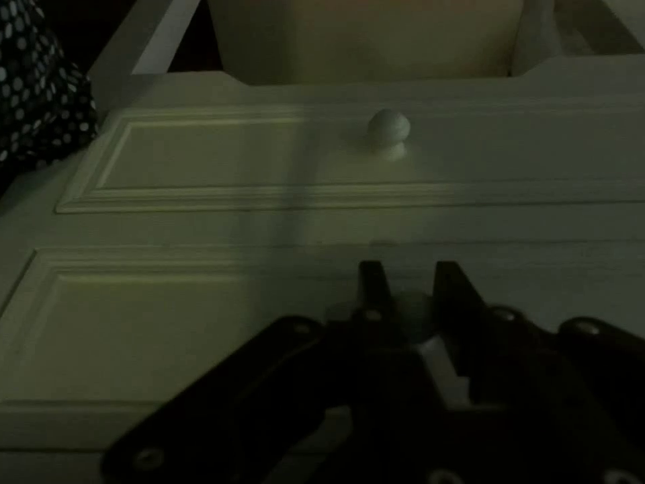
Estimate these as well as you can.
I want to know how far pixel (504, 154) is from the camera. 22.9 cm
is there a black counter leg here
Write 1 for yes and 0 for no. 0
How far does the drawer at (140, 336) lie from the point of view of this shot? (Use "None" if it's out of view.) 17.1 cm
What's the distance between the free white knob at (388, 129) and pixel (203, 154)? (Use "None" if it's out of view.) 8.9 cm
